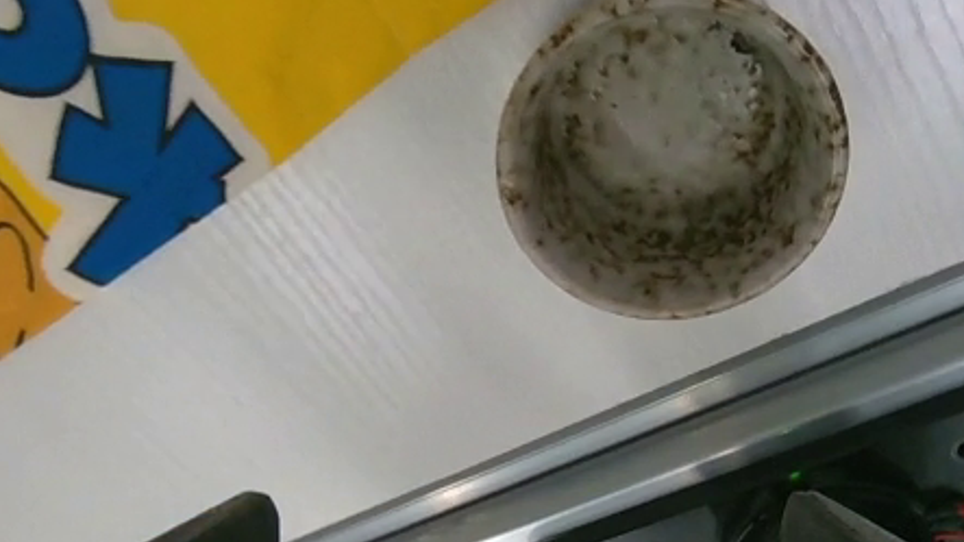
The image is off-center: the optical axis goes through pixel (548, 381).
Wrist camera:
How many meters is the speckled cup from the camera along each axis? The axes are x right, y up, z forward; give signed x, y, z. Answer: [0.030, 0.055, 0.209]
